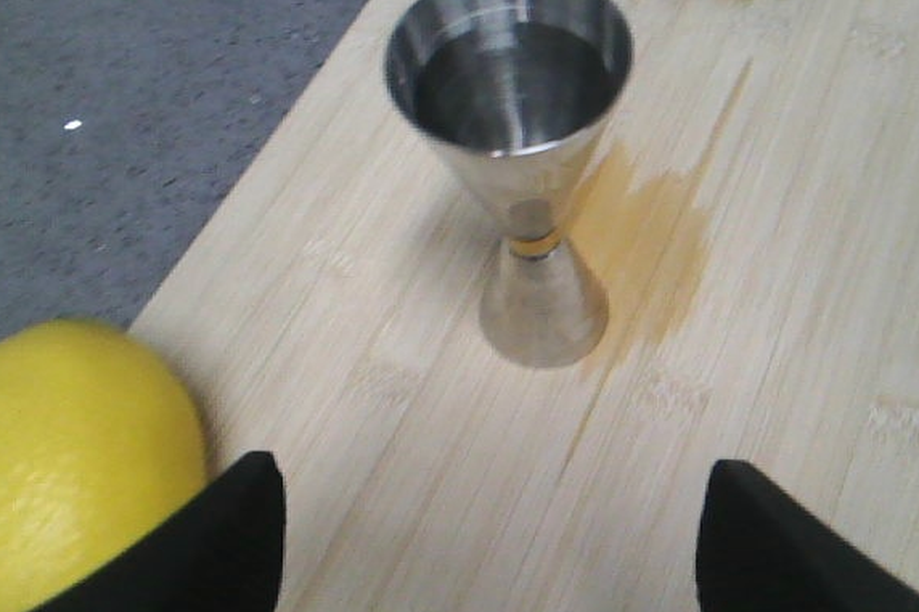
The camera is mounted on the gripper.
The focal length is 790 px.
**To give the jigger seen at 508,61 more sideways clearance from the lemon seen at 90,426, which way should the jigger seen at 508,61 be slid in the image, left or right?**
right

**If this photo were printed as a transparency, would the lemon seen at 90,426 appear on the right or left when viewed face-up?**
left

